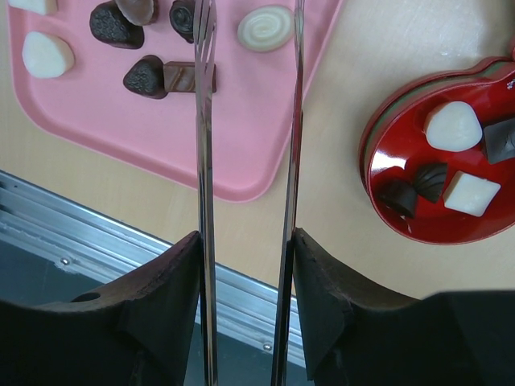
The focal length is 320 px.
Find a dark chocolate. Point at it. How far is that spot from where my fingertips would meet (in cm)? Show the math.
Where the fingertips would meet: at (247, 236), depth ≈ 14.9 cm
Dark chocolate: at (143, 80), depth ≈ 22.1 cm
Forward = object depth - fingertip depth = 22.1 - 14.9 = 7.2 cm
Right of the fingertips ≈ -7.6 cm
Down from the fingertips ≈ -10.0 cm
Straight-line distance = √(forward² + right² + down²) = √(7.2² + (-7.6)² + (-10.0)²) = 14.5 cm
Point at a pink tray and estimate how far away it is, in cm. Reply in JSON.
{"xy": [84, 106], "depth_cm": 25.6}
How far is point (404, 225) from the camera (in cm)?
23.1
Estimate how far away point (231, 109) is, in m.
0.237
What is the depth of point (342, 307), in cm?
6.2
